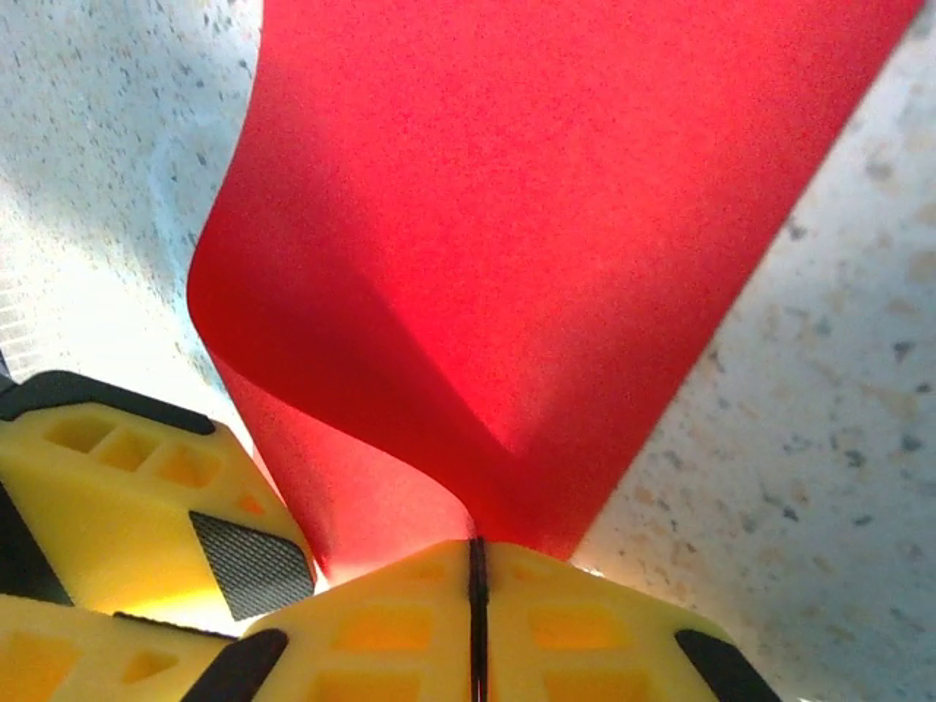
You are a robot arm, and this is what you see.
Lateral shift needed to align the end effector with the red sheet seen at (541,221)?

Right by 0.3 inches

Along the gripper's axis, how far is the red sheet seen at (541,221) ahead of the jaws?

~0.3 inches

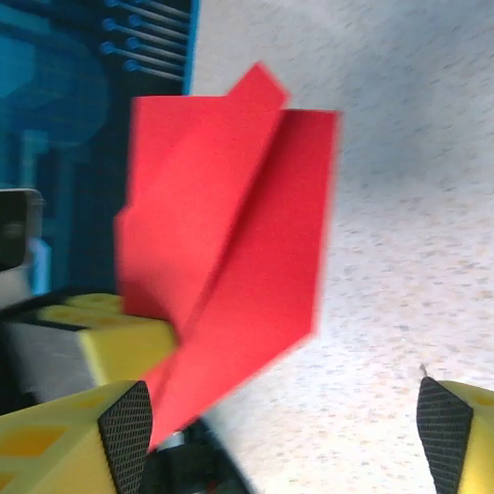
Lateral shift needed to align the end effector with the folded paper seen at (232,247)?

Left by 0.9 inches

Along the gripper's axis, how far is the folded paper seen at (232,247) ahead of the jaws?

~3.7 inches

